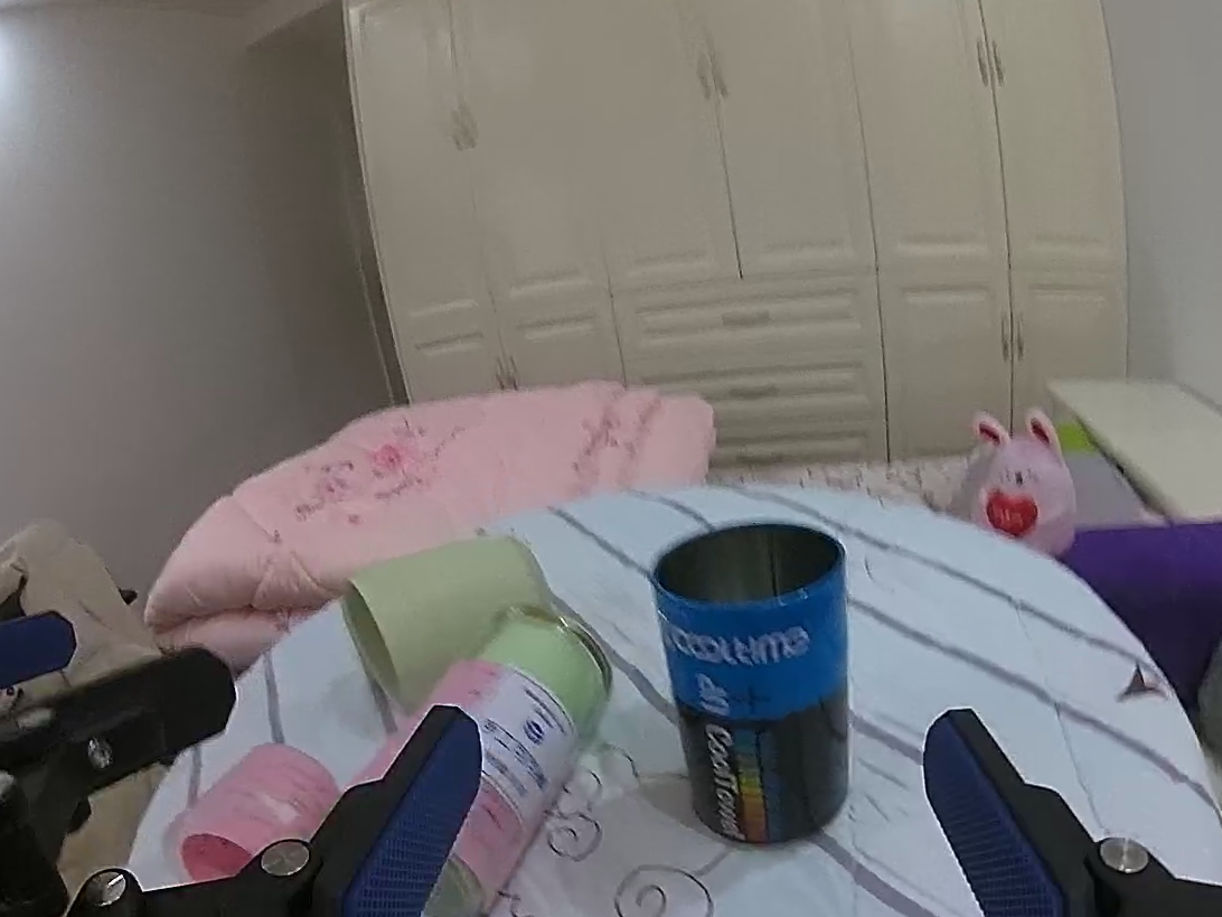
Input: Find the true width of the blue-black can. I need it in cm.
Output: 5.9 cm
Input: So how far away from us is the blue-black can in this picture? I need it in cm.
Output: 22.4 cm
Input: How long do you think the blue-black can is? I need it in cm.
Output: 11.9 cm
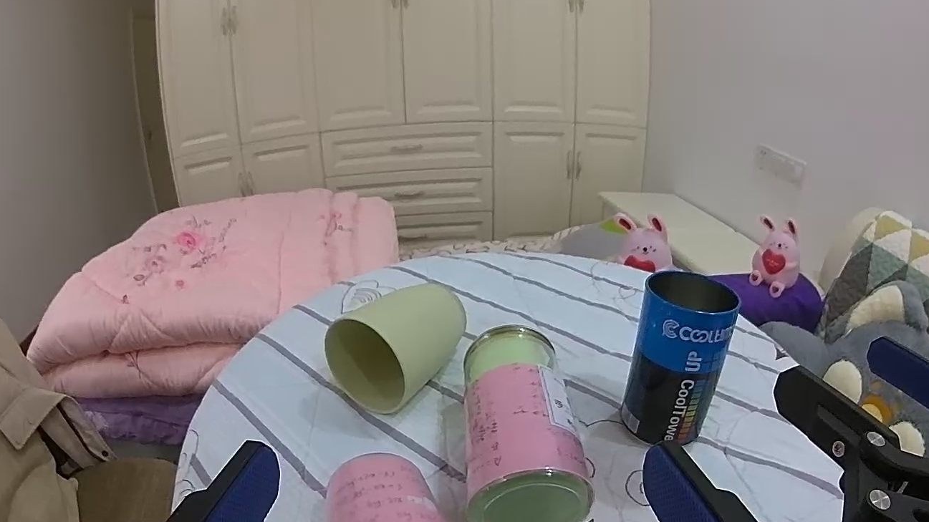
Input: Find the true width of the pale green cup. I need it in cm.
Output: 7.1 cm
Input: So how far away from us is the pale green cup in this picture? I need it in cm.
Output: 29.2 cm
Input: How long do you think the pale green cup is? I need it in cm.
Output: 11.6 cm
